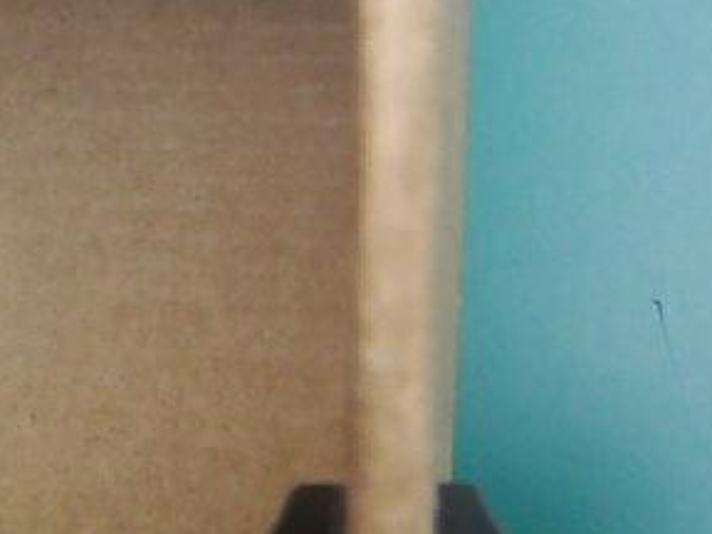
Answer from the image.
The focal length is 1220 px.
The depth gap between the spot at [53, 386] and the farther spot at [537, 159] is 7.4 inches.
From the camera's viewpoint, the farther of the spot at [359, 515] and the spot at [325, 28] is the spot at [325, 28].
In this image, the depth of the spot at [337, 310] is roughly 6.9 inches.
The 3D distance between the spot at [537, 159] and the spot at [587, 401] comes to 3.0 inches.
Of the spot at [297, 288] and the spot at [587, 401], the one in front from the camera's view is the spot at [297, 288].
